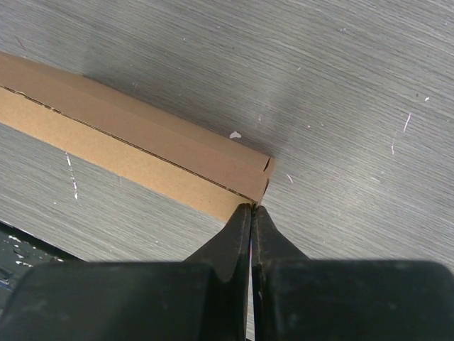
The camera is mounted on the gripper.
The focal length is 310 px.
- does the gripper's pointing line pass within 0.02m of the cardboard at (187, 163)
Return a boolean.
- false
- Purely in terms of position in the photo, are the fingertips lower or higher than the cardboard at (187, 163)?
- lower
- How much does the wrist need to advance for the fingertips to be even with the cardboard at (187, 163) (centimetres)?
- 1.8cm
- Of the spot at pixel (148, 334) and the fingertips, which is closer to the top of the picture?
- the fingertips
